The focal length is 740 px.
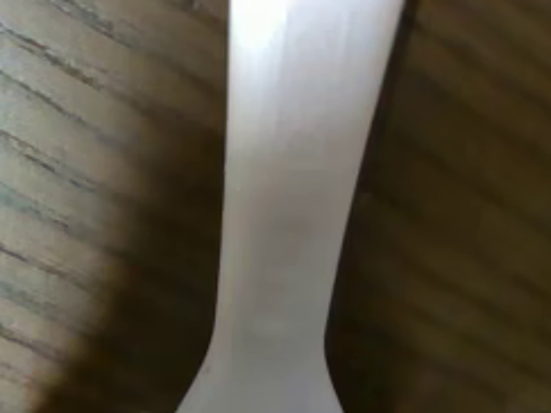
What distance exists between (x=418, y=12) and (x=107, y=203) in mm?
37

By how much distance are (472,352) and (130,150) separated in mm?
47

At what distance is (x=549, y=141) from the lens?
79 millimetres

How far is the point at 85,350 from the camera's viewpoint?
86mm

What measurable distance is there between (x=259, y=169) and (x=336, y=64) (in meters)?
0.012

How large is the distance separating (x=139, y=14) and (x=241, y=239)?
2.4cm

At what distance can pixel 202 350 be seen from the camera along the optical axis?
0.286 ft

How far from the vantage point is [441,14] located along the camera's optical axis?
0.240 ft

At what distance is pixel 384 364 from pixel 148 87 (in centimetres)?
4.3

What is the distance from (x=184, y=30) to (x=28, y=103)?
0.018m

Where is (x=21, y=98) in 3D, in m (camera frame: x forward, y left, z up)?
(0.073, 0.026, 0.011)

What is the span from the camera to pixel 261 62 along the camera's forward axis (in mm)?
68

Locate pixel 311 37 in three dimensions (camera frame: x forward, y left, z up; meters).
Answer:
(0.067, -0.003, 0.015)

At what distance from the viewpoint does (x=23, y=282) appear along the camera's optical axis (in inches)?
3.22

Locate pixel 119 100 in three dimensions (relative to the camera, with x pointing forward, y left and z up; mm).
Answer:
(74, 16, 11)

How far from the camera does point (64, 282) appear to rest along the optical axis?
82 mm

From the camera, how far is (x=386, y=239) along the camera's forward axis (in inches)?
3.24

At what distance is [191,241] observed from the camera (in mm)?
81
